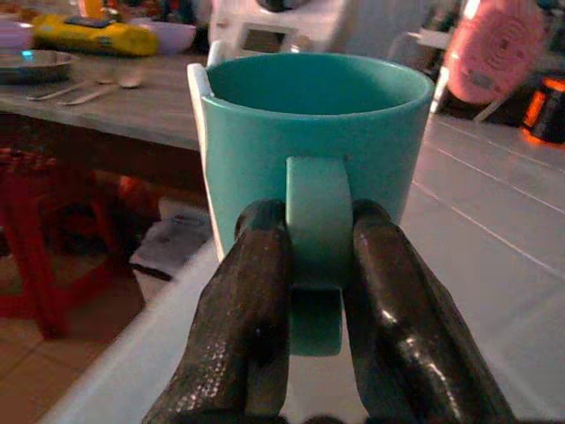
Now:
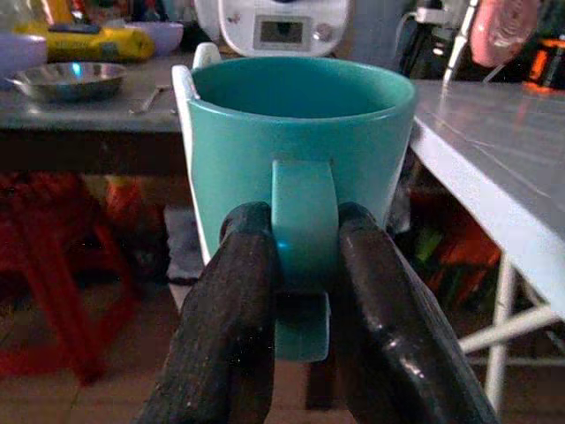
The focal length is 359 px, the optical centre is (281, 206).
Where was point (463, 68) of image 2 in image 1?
[448, 101]
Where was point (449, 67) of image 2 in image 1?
[435, 99]
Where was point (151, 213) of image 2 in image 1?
[151, 201]
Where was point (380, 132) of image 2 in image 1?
on the gripper
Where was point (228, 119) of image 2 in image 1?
moved
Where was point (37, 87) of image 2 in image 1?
out of view
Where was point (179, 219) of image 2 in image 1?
[169, 211]
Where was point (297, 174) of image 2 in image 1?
moved
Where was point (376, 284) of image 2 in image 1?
on the gripper
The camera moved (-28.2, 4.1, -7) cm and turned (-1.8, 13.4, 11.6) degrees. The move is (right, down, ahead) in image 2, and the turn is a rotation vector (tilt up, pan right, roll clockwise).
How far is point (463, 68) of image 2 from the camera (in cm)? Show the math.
Same point in image 1: (448, 101)
Lens distortion: small
Corrected for the turn = (448, 101) rotated by (1.8, -13.4, -11.6) degrees = (333, 75)
Disparity in x = 333 - 463 = -130 px
Pixels from centre = 333 - 281 = 52 px
Depth = (focal length × move right - pixels from centre × move ahead) / disparity = (359 × (-28.2) - 52 × (-7)) / (-130) = (-10123.8 - (-364)) / (-130) = -9759.8 / (-130) = 75.1 cm
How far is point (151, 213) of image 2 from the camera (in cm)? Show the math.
Same point in image 1: (151, 201)
Lens distortion: small
Corrected for the turn = (151, 201) rotated by (1.8, -13.4, -11.6) degrees = (47, 227)
Disparity in x = 47 - 151 = -104 px
Pixels from centre = 47 - 281 = -234 px
Depth = (focal length × move right - pixels from centre × move ahead) / disparity = (359 × (-28.2) - (-234) × (-7)) / (-104) = (-10123.8 - 1638) / (-104) = -11761.8 / (-104) = 113.1 cm
